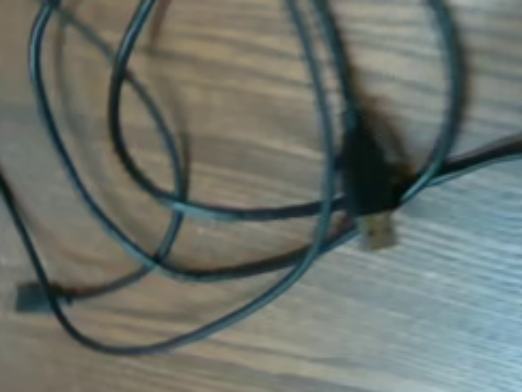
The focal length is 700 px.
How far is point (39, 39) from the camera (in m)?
0.297
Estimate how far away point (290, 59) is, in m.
0.249
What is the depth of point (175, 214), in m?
0.302
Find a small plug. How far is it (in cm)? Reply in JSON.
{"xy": [367, 173], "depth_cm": 23.5}
